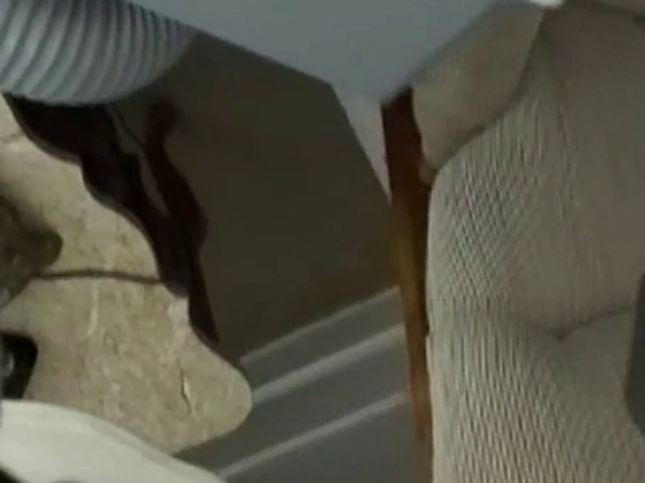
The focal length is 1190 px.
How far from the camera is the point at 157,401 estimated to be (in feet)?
3.942

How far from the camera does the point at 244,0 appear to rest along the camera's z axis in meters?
0.706

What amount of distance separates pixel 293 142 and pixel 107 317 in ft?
2.323

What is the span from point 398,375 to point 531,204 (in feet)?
2.883

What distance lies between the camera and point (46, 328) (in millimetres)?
1113

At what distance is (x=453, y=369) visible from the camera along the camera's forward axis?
0.976 meters

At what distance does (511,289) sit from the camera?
38.88 inches

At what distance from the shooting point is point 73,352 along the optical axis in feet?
3.733

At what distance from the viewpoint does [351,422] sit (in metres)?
1.864

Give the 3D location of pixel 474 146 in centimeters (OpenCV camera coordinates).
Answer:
(13.0, -8.5, 108.5)

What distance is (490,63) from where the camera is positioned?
104.5cm

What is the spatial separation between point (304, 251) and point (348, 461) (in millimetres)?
326

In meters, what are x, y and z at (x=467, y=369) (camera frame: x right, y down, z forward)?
(0.108, 0.098, 0.964)

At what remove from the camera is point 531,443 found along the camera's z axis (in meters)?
0.918

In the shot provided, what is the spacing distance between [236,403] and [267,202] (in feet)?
2.109

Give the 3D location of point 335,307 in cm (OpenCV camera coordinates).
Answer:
(1.6, 10.8, 199.2)

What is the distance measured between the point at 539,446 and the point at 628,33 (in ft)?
1.521
